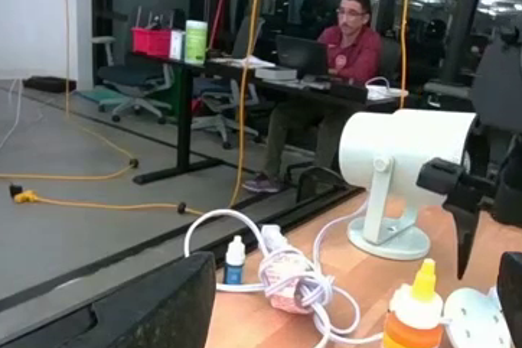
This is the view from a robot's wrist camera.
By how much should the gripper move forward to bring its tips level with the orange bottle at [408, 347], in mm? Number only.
138
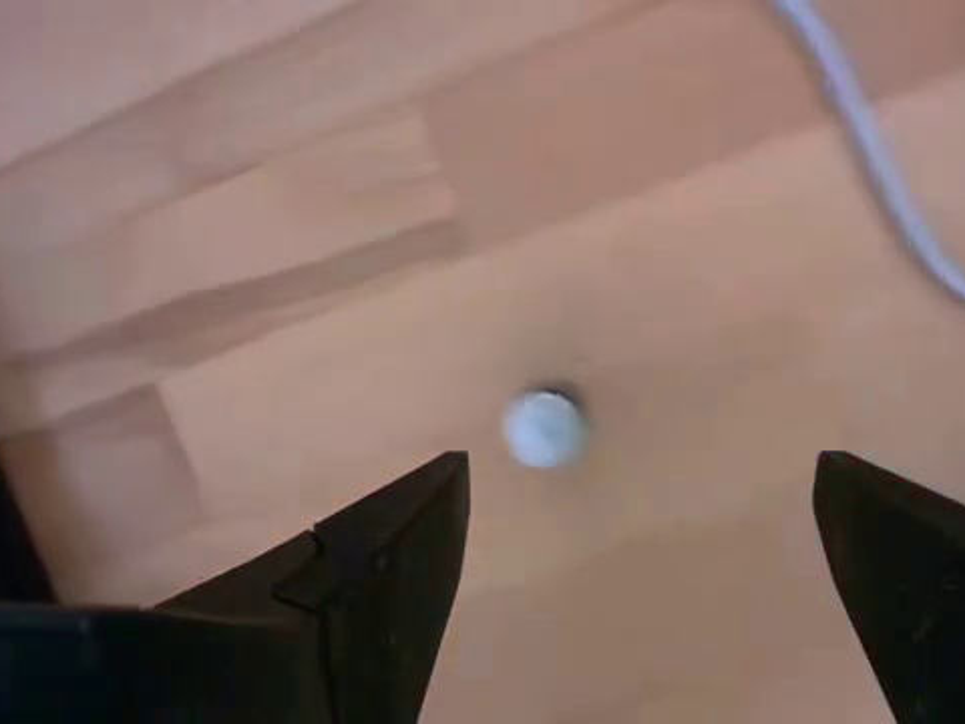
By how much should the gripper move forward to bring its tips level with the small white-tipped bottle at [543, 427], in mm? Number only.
55
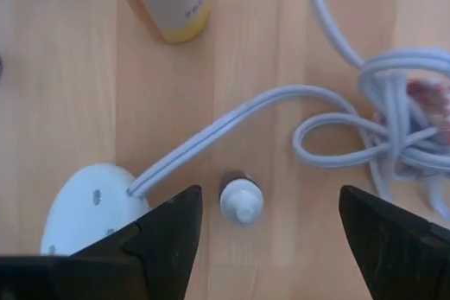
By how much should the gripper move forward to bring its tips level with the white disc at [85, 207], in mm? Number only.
6
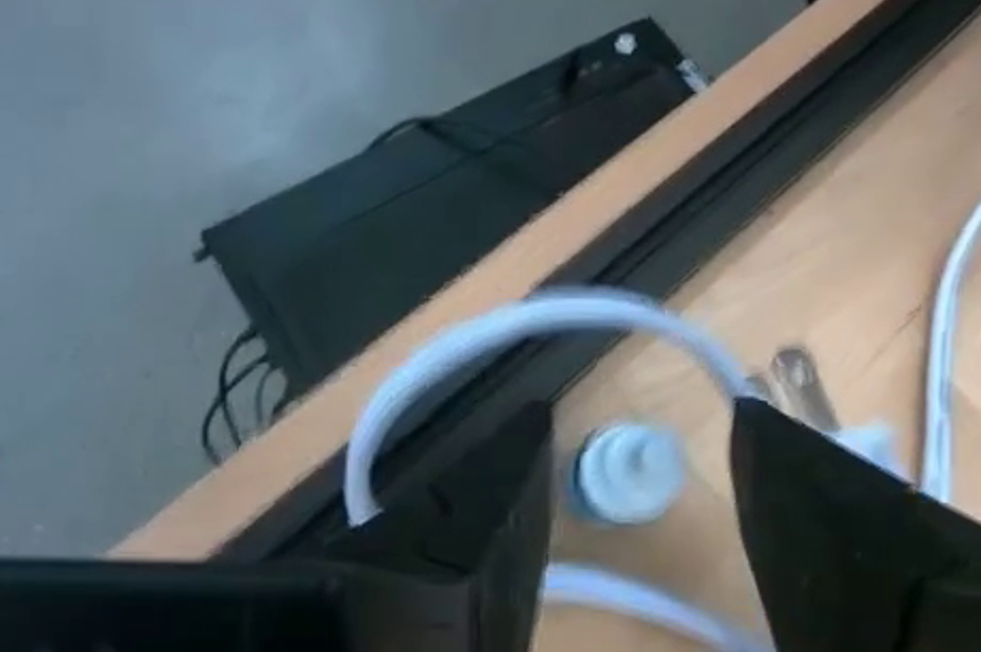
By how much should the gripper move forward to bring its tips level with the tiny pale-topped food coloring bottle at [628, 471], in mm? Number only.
36
